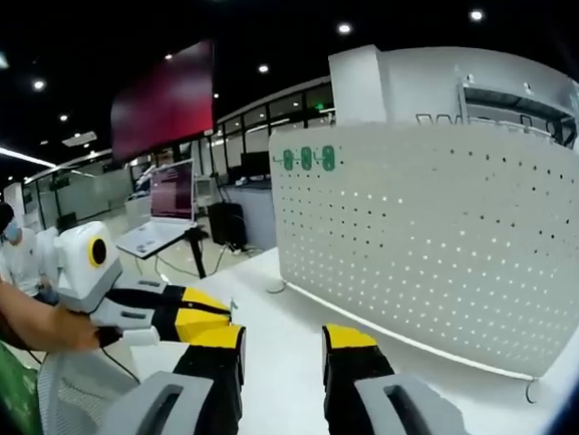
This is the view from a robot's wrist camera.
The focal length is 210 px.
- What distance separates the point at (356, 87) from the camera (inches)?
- 87.8 in
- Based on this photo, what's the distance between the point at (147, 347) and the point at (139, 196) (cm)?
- 416.5 cm
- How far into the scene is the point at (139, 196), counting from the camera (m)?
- 3.436 m
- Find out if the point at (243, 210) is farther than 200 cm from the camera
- Yes
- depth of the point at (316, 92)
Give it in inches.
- 134.9 in
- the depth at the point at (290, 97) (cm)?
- 386.2 cm
